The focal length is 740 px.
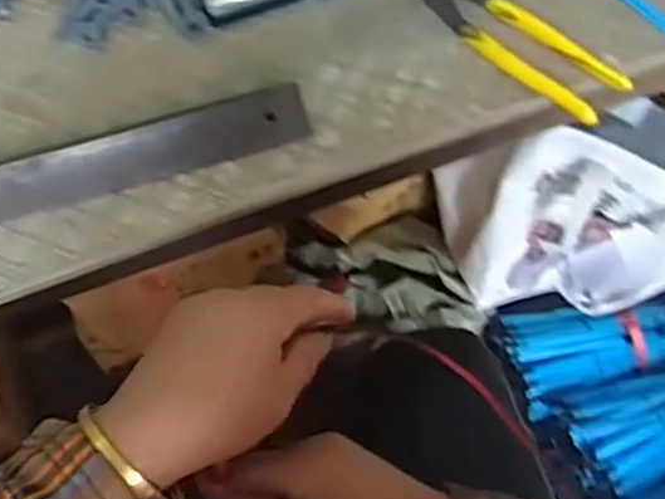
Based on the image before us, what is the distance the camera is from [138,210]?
1.522ft

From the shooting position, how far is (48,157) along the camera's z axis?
453 millimetres

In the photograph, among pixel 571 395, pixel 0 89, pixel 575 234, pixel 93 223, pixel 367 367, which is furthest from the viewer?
pixel 571 395

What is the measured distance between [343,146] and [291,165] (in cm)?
3.7

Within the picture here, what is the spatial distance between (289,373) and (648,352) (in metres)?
0.774

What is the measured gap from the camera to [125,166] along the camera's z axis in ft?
1.535

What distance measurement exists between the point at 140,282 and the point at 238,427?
0.748 meters

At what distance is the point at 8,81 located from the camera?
19.92 inches

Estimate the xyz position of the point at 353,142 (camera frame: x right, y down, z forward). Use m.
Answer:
(0.012, -0.071, 0.487)

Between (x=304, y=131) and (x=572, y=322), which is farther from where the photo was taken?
(x=572, y=322)

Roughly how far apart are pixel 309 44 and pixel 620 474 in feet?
2.202

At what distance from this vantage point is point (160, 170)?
1.553 feet

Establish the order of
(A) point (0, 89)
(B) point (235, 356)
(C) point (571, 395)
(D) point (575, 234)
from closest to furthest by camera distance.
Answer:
(B) point (235, 356), (A) point (0, 89), (D) point (575, 234), (C) point (571, 395)

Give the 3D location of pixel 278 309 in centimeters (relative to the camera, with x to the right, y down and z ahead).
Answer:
(-2.8, 2.9, 36.4)

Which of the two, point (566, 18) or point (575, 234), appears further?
point (575, 234)

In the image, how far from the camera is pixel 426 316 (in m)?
1.063

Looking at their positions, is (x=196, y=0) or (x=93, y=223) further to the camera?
(x=196, y=0)

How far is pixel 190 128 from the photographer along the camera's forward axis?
47.6cm

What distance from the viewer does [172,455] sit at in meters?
0.324

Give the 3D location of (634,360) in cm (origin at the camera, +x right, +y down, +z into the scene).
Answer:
(37.7, 13.8, 101.0)

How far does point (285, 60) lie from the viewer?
20.53 inches

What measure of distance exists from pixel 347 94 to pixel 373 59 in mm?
38

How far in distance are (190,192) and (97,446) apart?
19.6 cm
